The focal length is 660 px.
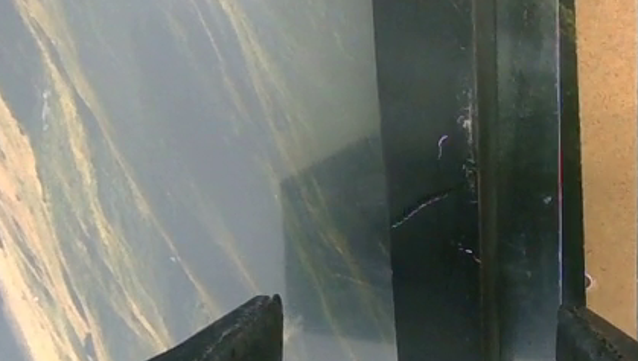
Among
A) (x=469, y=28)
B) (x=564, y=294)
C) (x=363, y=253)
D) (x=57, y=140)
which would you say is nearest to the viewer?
(x=469, y=28)

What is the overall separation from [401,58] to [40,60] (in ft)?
0.366

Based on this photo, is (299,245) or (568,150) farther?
(299,245)

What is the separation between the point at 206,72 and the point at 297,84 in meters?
0.025

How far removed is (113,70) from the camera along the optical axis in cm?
18.8

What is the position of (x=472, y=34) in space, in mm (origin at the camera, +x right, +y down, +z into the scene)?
(30, -28, 126)

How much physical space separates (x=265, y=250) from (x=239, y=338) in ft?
0.213

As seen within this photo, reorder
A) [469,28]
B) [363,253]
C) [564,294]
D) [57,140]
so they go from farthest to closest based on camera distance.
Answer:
[57,140]
[363,253]
[564,294]
[469,28]

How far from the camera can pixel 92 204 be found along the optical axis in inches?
7.98

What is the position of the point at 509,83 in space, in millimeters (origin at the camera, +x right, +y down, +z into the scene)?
(42, -22, 142)

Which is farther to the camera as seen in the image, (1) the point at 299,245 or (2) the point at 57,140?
(2) the point at 57,140

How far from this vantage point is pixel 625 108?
13.6 centimetres

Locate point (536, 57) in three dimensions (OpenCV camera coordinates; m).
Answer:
(0.047, -0.027, 0.139)

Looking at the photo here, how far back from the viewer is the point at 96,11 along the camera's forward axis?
185 mm

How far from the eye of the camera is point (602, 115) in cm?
13.8

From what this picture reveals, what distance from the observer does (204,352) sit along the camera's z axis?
11.1 centimetres

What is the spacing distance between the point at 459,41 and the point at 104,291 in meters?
0.137

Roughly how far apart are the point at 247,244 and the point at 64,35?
0.073 metres

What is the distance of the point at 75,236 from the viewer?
0.208 meters

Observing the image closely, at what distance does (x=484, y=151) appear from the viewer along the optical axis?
5.37 inches

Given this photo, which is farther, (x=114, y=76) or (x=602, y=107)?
(x=114, y=76)

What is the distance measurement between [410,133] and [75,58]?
103 millimetres

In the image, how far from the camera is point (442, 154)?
0.438ft
